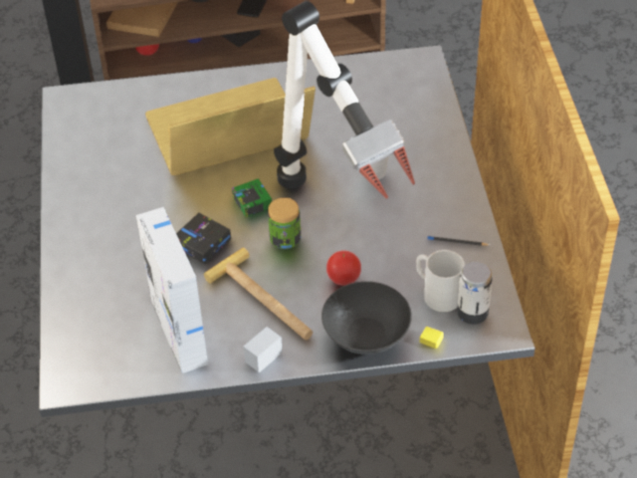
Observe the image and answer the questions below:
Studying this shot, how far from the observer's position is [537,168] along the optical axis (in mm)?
3038

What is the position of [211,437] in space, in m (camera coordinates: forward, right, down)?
(3.752, -0.300, 0.557)

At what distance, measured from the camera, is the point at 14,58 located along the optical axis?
490.2 cm

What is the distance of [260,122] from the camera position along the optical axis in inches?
122.56

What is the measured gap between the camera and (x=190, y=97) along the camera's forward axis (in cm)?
337.7

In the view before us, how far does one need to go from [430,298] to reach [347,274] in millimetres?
185

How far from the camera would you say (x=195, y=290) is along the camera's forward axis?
2623 mm

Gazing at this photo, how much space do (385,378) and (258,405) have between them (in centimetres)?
37.7

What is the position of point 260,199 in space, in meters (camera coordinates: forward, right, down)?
(3.083, -0.134, -0.091)

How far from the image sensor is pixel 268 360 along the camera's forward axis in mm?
2790

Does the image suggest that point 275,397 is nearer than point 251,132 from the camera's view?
No

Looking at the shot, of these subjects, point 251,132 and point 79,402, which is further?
point 251,132

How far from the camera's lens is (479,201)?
122.20 inches

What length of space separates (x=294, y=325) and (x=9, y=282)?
1606mm

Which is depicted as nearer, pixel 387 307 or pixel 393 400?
pixel 387 307

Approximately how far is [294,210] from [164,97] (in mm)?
614

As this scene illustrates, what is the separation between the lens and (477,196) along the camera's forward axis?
10.220 feet

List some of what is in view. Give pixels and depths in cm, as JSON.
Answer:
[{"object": "jar", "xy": [284, 223], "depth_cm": 295.5}, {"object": "box", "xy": [203, 237], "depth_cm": 300.2}]
